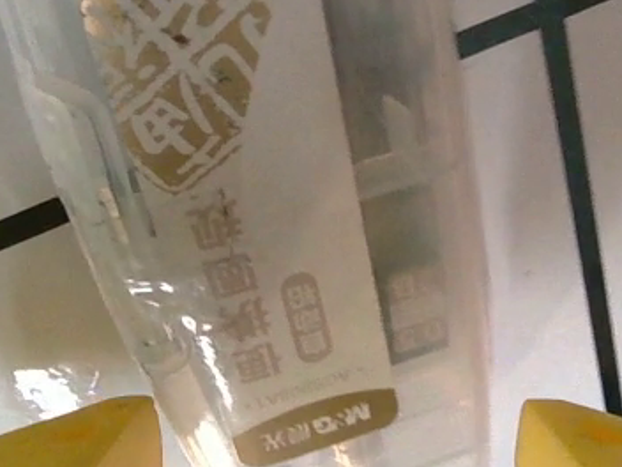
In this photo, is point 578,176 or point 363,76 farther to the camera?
point 578,176

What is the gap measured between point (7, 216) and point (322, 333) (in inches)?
1.66

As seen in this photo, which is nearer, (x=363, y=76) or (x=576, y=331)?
(x=363, y=76)

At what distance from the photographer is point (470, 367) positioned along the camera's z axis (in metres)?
0.117

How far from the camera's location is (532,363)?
0.405ft

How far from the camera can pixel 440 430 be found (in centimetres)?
12.0

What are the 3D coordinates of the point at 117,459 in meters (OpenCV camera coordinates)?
(-0.021, 0.025, 0.079)

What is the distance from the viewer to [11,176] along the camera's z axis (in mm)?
86

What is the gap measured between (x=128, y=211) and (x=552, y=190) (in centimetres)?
6.4

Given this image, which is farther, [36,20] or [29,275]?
[29,275]

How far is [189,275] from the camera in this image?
0.081m

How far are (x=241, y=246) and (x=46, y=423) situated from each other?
3.1 cm

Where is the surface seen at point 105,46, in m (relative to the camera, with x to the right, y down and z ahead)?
(-0.022, -0.020, 0.073)

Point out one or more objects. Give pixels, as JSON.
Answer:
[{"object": "clear plastic case", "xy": [276, 156]}]

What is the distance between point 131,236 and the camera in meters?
0.082

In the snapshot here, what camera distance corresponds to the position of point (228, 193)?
0.253 feet

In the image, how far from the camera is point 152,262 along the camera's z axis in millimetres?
82
